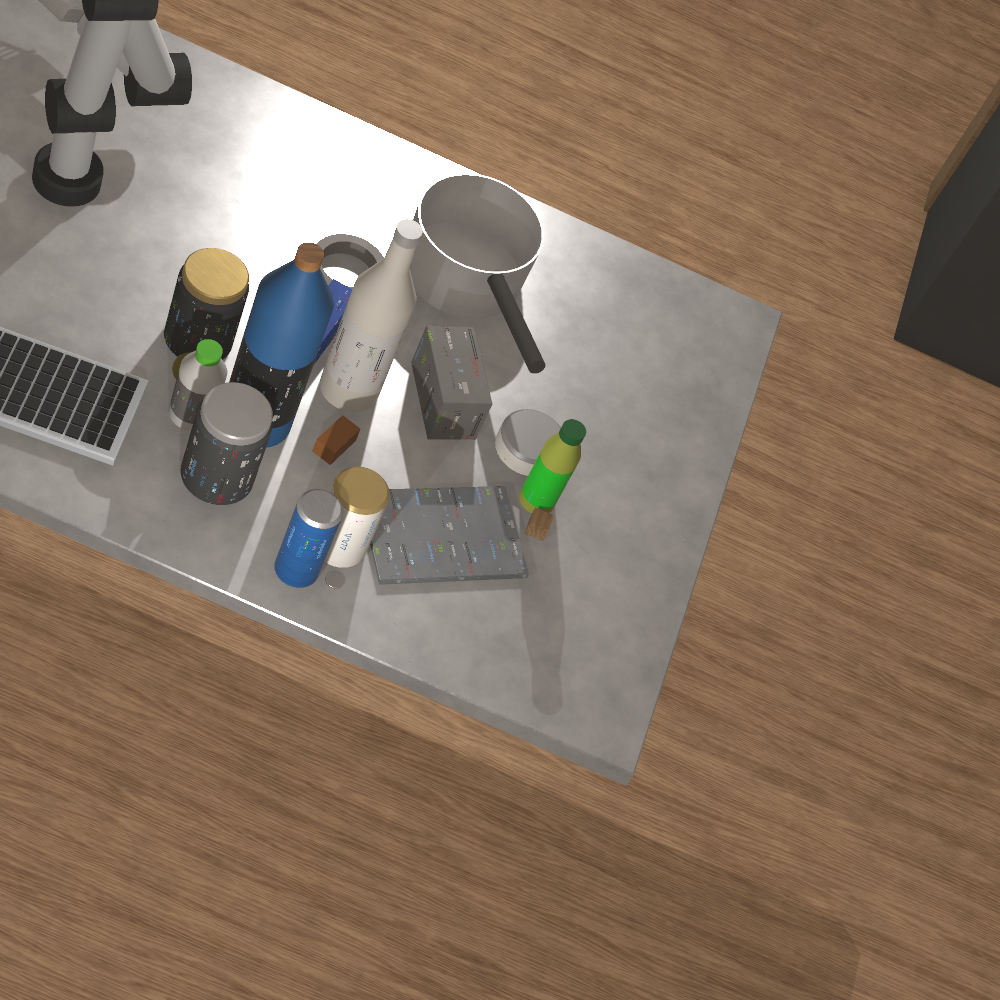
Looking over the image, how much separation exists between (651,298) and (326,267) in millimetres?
454

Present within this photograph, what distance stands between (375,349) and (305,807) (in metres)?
0.80

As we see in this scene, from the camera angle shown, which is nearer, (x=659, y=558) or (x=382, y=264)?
(x=382, y=264)

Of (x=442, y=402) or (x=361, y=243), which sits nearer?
(x=442, y=402)

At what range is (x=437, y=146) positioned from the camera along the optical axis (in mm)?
3842

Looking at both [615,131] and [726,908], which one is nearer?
[726,908]

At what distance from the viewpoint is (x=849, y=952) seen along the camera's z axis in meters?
3.13

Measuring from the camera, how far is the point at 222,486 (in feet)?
8.00

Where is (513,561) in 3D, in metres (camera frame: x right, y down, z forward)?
(0.016, 0.074, 2.543)

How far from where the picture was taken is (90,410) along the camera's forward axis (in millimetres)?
2480

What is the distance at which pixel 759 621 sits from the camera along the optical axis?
11.273ft

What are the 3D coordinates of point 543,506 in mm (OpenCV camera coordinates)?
(53, 8, 2591)

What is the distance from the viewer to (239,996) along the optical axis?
282.2cm

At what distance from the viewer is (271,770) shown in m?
3.03

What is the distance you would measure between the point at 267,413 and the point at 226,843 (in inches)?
31.47

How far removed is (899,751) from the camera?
336.9 centimetres

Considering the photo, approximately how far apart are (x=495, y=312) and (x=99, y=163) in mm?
542
